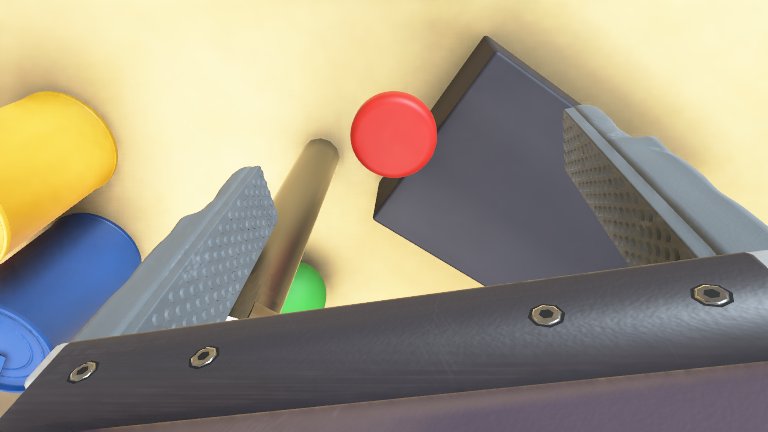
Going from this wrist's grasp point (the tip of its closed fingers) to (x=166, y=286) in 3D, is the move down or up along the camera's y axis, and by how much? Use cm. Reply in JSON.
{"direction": "down", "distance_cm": 3.5}

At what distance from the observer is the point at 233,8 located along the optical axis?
27.6 centimetres

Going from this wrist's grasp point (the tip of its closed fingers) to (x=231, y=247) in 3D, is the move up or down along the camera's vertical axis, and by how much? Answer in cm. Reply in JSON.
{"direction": "down", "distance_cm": 2.8}

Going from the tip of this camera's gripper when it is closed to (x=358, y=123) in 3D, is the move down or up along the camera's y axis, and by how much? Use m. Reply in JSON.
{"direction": "up", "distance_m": 0.024}

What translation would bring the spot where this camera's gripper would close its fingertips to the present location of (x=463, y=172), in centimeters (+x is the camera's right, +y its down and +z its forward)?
(3.2, -0.5, 7.5)

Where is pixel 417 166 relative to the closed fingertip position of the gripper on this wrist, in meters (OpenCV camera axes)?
(0.006, -0.005, 0.045)

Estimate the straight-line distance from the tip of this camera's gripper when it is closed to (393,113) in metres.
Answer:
0.044

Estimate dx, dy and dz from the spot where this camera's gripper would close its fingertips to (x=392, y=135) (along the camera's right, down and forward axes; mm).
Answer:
(-6, -18, 39)

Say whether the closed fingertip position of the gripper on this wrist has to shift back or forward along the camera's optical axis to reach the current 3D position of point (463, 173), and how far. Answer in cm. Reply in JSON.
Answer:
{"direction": "forward", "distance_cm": 7.5}

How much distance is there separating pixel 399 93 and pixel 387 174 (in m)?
0.038

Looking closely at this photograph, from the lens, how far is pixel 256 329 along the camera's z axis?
7.8 centimetres

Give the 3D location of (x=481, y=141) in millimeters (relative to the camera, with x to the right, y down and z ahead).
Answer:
(49, -38, 251)

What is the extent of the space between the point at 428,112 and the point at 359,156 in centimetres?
3.7

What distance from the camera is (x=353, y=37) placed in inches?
10.97

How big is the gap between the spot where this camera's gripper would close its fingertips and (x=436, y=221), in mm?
94

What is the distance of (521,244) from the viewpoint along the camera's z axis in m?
0.278

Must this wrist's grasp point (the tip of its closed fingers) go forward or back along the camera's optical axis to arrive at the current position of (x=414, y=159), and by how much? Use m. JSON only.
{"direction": "forward", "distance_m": 0.044}

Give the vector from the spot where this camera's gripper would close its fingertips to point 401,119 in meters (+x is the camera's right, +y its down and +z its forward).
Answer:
(-0.002, -0.025, 0.035)

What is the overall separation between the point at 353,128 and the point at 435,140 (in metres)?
0.038

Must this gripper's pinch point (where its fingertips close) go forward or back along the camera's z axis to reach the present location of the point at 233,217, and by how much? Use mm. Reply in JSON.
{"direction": "back", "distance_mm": 27}
